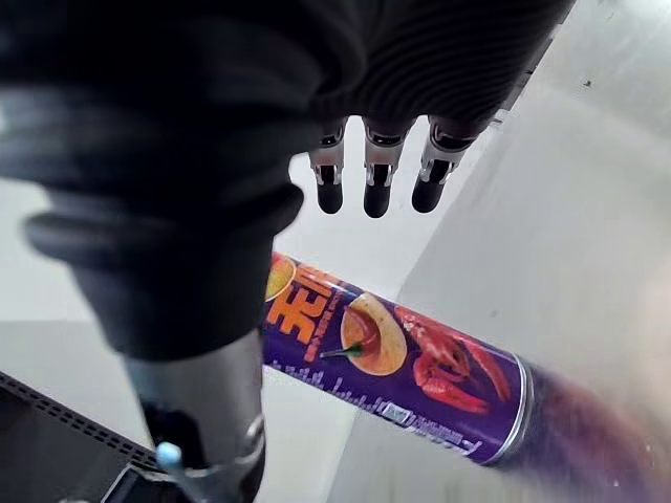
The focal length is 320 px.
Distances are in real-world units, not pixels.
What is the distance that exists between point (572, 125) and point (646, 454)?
259 millimetres

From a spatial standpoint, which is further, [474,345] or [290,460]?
[290,460]

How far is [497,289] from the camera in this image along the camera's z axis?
0.273 meters

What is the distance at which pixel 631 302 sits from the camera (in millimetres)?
140

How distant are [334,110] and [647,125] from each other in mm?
206

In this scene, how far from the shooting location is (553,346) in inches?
6.90

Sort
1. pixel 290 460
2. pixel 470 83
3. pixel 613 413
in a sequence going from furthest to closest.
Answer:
pixel 290 460 > pixel 613 413 > pixel 470 83

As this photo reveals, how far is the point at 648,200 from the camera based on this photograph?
0.507ft

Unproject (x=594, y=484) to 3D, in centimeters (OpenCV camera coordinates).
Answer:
(10.4, 8.5, 12.0)

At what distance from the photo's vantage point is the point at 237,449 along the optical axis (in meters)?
0.078

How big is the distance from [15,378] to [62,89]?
98.9cm

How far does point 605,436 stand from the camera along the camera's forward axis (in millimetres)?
125

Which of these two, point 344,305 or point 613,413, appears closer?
point 613,413

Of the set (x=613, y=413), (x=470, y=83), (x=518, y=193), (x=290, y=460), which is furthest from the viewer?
(x=290, y=460)

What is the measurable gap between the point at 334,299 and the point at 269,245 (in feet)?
0.410

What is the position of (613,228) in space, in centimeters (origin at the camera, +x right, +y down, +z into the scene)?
(15.4, -1.9, 16.9)

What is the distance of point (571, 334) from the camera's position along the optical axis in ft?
0.543

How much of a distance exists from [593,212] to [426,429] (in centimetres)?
16.3

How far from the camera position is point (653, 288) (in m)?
0.132

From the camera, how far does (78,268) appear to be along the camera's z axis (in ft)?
0.175

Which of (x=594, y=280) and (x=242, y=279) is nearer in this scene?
(x=242, y=279)

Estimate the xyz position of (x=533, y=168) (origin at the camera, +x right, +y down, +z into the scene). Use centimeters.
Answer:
(19.8, -9.2, 30.5)

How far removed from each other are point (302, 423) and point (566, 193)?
24.83 inches
